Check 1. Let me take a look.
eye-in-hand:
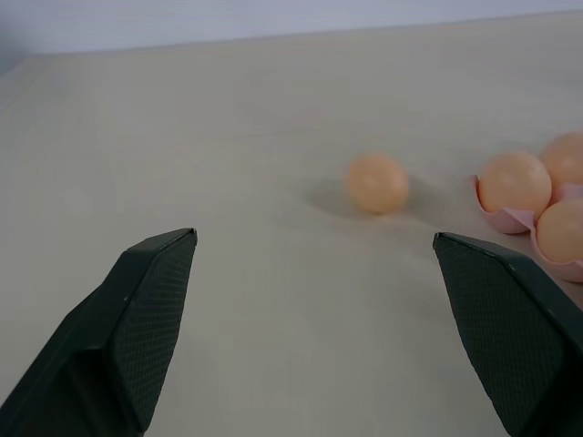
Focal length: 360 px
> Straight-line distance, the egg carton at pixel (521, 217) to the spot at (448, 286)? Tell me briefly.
About 16.3 cm, straight-line.
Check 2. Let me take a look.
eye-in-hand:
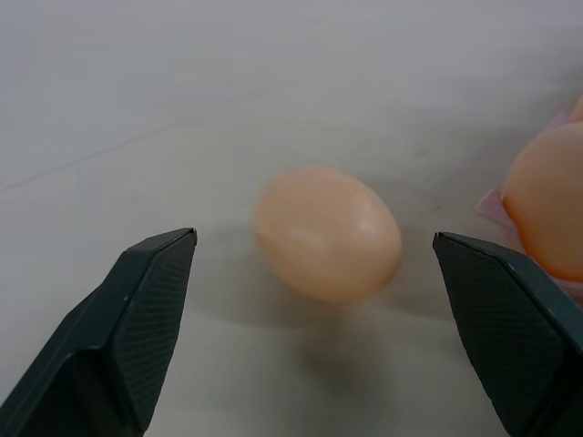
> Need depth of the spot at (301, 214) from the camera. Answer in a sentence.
The depth is 10.9 cm.
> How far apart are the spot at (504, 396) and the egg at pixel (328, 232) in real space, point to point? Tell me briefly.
approx 5.7 cm
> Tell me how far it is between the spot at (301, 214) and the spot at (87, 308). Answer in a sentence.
That's roughly 6.4 cm.
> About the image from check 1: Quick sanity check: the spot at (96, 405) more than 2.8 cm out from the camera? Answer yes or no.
Yes
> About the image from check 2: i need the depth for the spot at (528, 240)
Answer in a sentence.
I'd estimate 10.7 cm.
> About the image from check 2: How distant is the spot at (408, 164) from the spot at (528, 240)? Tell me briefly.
~6.6 cm
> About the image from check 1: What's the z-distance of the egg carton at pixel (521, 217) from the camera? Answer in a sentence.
It's 22.2 cm away.
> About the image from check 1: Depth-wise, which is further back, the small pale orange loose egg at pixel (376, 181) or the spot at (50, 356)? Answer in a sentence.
The small pale orange loose egg at pixel (376, 181) is farther.
